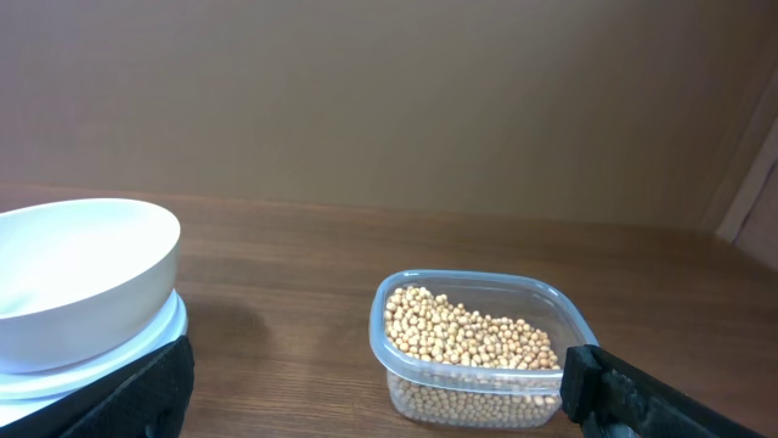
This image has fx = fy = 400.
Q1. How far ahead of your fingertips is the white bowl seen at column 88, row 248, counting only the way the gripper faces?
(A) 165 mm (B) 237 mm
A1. B

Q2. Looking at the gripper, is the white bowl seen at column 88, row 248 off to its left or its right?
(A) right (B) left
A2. B

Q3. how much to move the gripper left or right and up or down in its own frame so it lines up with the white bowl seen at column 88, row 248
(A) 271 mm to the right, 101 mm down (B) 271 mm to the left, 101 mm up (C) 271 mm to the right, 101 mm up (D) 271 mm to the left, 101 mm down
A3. D

